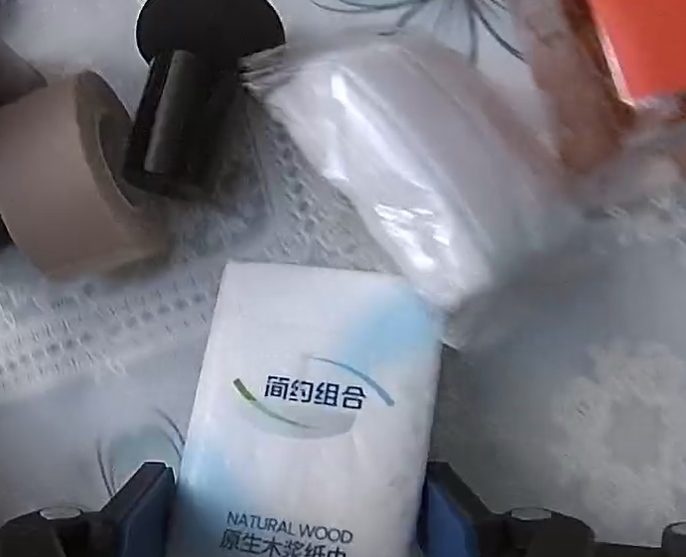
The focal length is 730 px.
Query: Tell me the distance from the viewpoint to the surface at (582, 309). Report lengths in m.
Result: 0.179 m
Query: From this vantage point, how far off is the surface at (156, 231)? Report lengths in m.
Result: 0.178 m
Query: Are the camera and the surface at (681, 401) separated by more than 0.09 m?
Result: Yes
